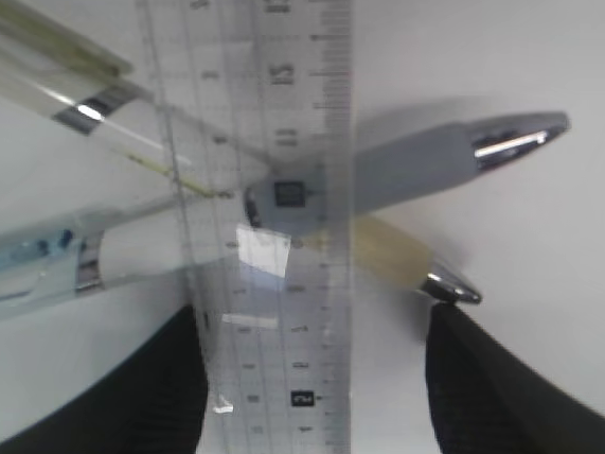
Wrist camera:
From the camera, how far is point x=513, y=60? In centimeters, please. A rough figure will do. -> The depth is 10 centimeters.
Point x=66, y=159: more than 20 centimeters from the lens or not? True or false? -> false
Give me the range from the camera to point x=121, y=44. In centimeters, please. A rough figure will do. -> 10 centimeters or so.
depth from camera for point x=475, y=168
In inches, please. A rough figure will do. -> The camera is 3 inches from point x=475, y=168.
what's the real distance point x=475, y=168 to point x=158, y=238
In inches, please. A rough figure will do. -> Straight line: 2 inches.
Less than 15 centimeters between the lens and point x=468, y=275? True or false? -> true
